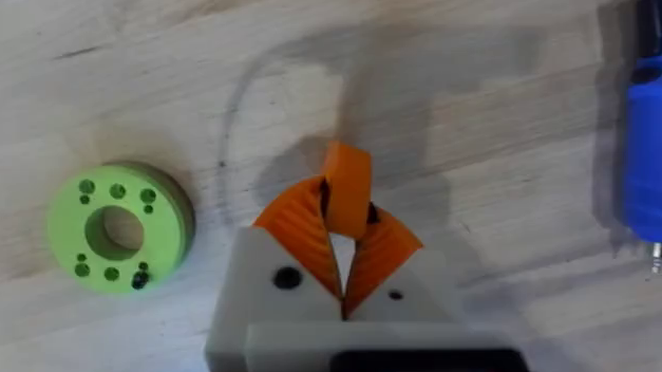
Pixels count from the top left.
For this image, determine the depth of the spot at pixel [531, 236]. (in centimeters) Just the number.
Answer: 27.4
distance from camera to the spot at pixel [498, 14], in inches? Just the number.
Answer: 9.6
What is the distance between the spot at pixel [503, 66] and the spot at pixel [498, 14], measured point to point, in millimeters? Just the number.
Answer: 32
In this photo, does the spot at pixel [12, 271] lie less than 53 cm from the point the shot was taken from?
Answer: Yes
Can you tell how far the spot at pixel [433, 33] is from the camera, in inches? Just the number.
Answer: 9.7
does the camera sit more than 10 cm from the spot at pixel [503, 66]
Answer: Yes
